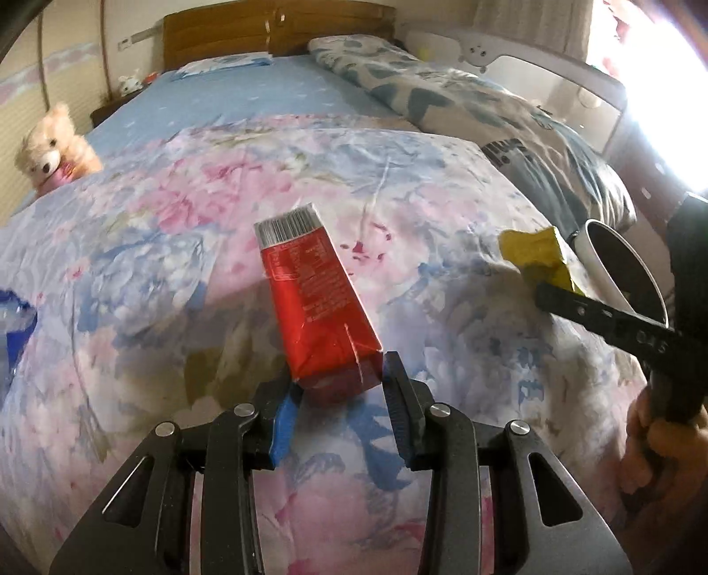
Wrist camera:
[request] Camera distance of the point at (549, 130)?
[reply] 17.1in
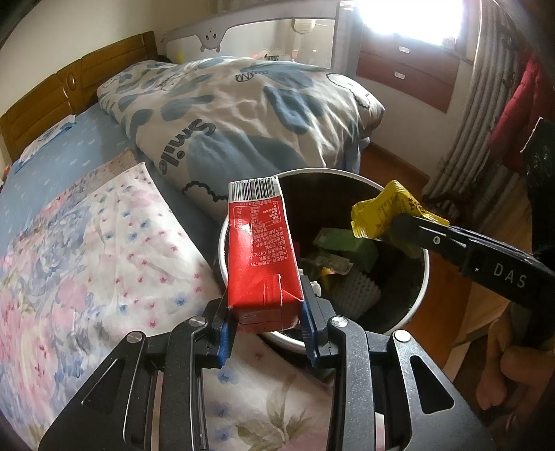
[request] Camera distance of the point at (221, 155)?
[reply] 13.4in
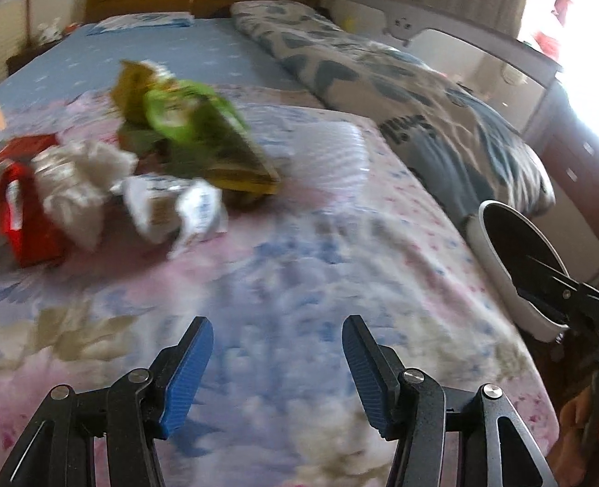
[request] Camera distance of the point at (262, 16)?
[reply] 51.4in
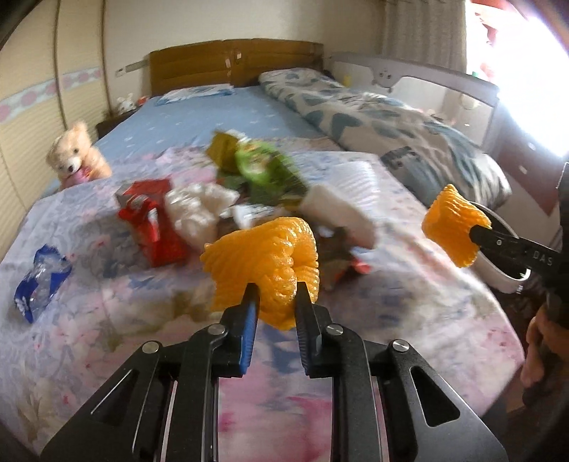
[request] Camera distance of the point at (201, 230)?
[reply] 8.1in
